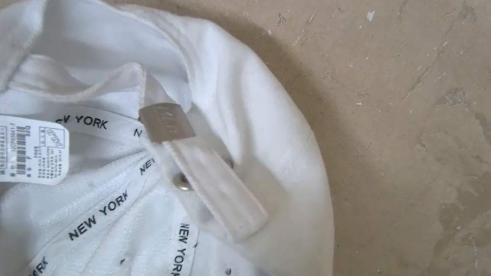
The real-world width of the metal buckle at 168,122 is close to 2 centimetres.
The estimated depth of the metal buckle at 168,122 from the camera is 12 centimetres.
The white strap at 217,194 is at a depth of 11 centimetres.
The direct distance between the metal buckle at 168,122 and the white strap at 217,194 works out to 4 centimetres.
